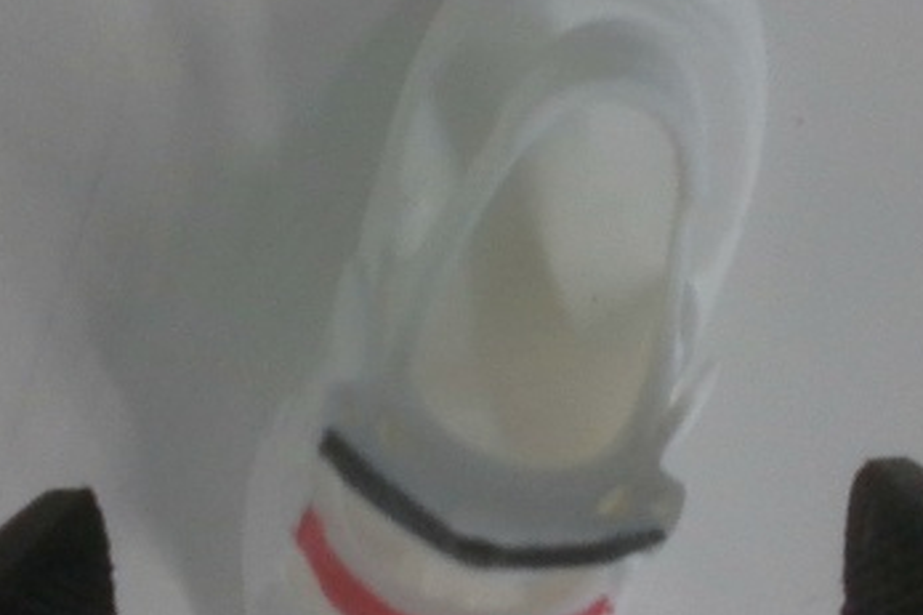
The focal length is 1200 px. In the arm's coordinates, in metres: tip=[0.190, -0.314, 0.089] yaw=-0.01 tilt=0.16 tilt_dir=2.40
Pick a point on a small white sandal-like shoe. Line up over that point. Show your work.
Small white sandal-like shoe: pixel (512, 294)
Spot straight below the gripper: (525, 361)
Error right in the image ≈ -0.001 m
Error up in the image ≈ 0.010 m
Image right, in the arm's axes = (cos(yaw), sin(yaw)) = (cos(-0.01), sin(-0.01)) = (1.000, -0.010)
Image up, in the arm's axes = (-sin(yaw), cos(yaw)) = (0.010, 1.000)
Move = error right × image right + error up × image up = -0.001 × (1.000, -0.010) + 0.010 × (0.010, 1.000) = (-0.001, 0.010) m
Goal = tip + move = (0.190, -0.314) + (-0.001, 0.010) = (0.189, -0.304) m
Length of the move = √((-0.001)² + 0.010²) = 0.010 m
Lined up to begin with (within 0.02 m)? 0.010 < 0.02, so yes
